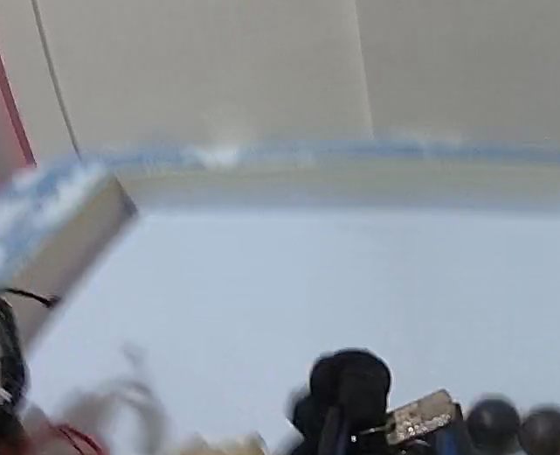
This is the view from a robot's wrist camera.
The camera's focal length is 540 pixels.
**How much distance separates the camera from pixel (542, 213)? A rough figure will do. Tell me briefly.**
Approximately 27 cm.

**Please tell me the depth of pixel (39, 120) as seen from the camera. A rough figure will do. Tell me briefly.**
The depth is 53 cm.

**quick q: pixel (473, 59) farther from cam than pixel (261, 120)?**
No.

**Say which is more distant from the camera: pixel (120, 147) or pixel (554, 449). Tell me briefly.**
The farther one is pixel (120, 147).

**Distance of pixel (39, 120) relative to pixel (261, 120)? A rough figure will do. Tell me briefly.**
Close to 27 cm.

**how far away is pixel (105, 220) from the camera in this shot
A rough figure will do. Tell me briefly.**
About 35 cm from the camera.

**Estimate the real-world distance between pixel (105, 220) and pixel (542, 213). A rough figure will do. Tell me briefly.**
It comes to 27 cm.

